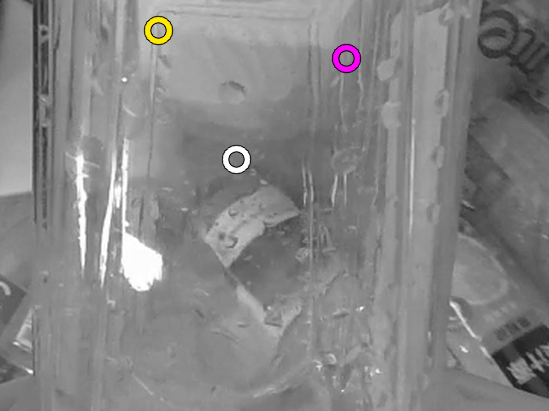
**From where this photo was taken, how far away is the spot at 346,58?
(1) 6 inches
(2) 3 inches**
(2) 3 inches

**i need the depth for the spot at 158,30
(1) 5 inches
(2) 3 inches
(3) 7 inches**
(2) 3 inches

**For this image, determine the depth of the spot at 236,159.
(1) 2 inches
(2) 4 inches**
(2) 4 inches

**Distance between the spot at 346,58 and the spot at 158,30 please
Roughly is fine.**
1 inch

